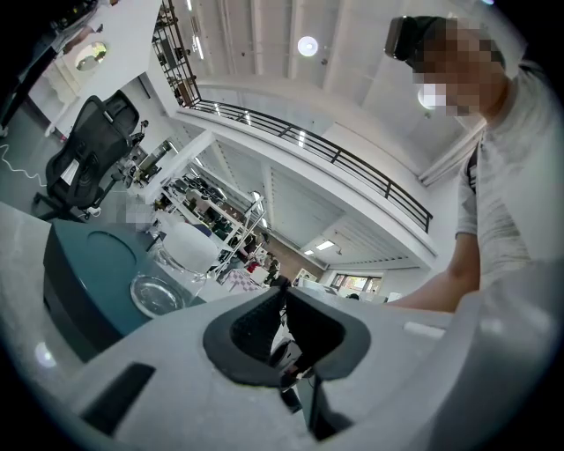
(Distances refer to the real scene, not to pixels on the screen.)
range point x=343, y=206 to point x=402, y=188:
174 cm.
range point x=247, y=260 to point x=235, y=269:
28 cm.
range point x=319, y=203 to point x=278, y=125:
216 cm.
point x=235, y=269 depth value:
232 cm.
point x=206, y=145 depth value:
258 cm.
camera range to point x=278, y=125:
286 cm.
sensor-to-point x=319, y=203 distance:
301 cm.
